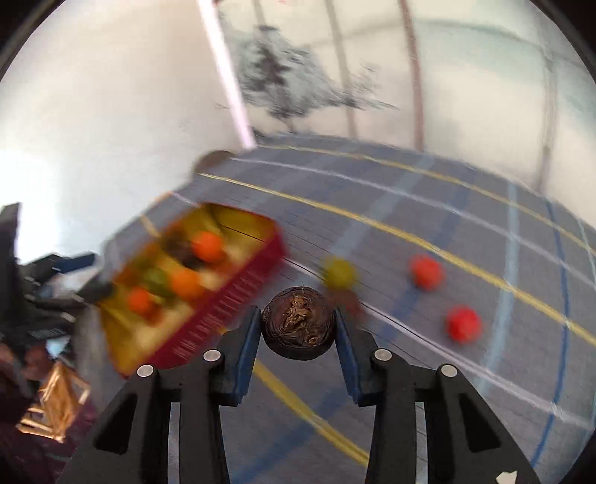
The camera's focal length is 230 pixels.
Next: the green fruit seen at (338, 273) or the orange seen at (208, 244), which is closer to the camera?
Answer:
green fruit
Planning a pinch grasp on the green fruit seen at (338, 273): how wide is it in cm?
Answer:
3.2
